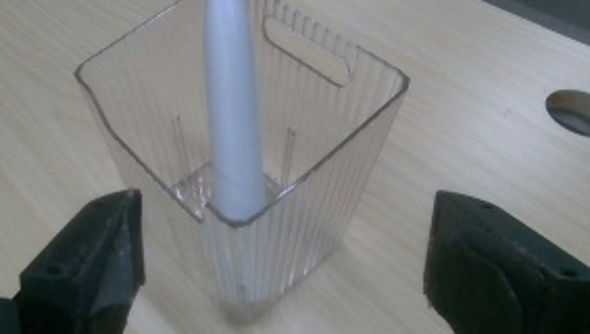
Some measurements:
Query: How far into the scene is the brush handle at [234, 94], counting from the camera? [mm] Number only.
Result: 209
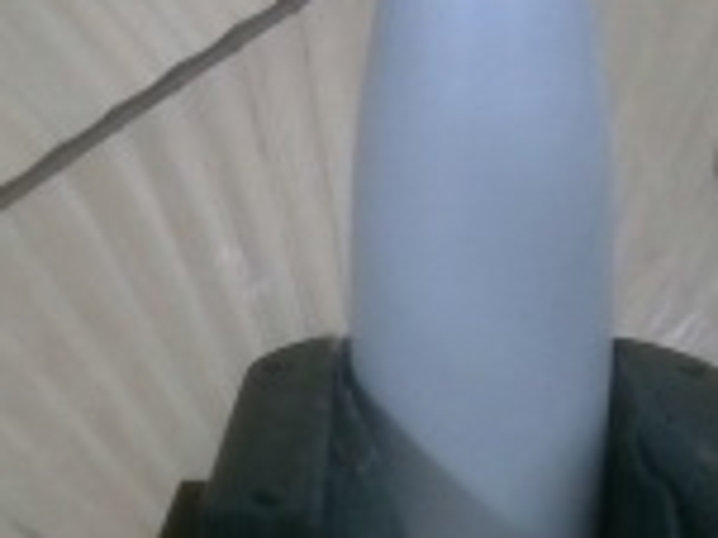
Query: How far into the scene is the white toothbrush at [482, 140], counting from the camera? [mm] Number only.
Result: 82
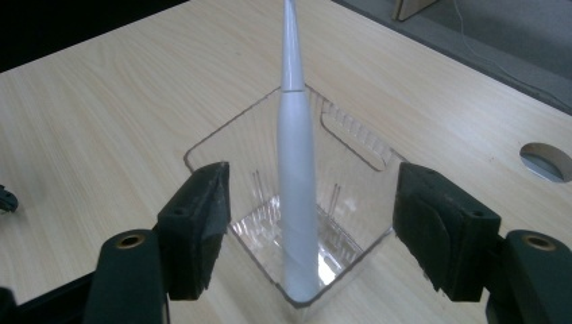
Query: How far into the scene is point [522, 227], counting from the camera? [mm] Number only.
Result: 251
